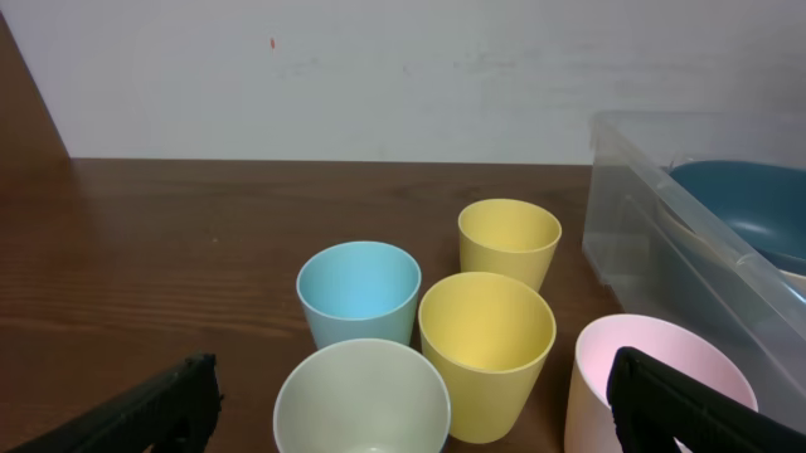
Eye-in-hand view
If I push the dark blue bowl at (751, 193) from its left side, will it move toward the centre or away from the centre of the photo?
A) toward the centre
B) away from the centre
B)
Where, right or left, would the pink cup at (664, 340) be in a top-bottom flipped copy of the picture?
A) left
B) right
B)
